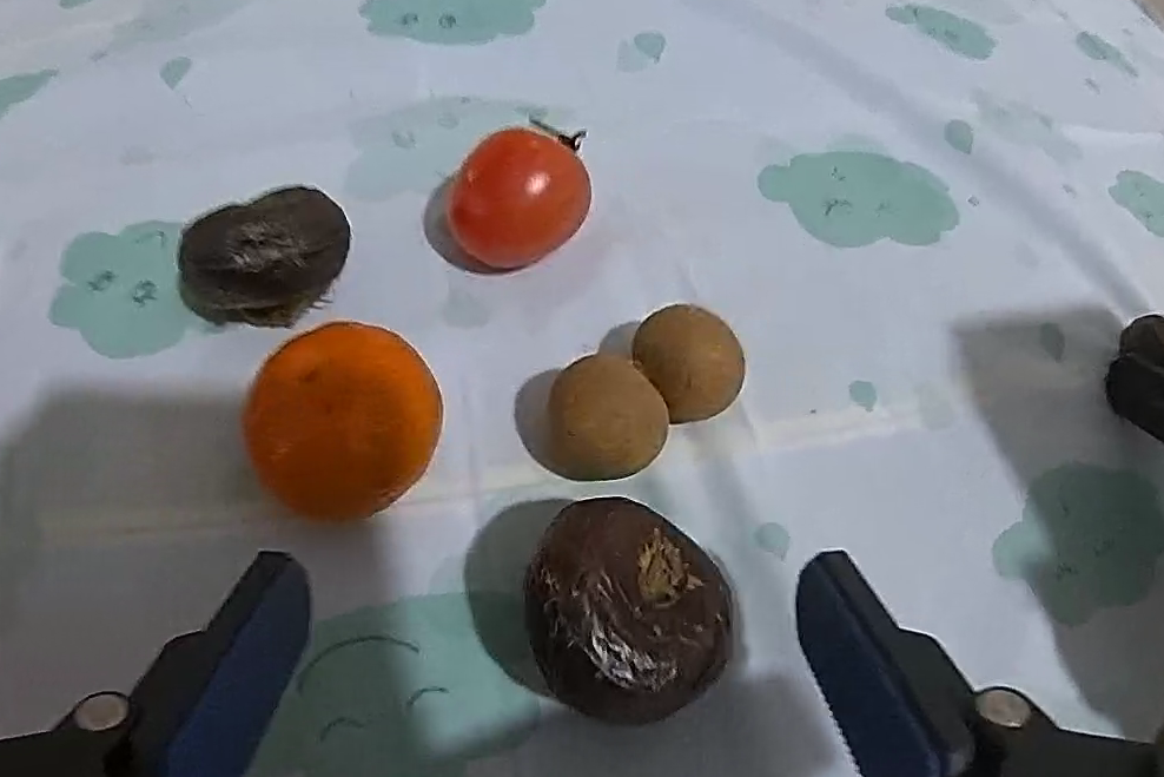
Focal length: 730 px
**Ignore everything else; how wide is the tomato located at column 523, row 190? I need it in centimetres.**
approximately 3.3cm

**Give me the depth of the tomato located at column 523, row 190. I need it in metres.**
approximately 0.161m

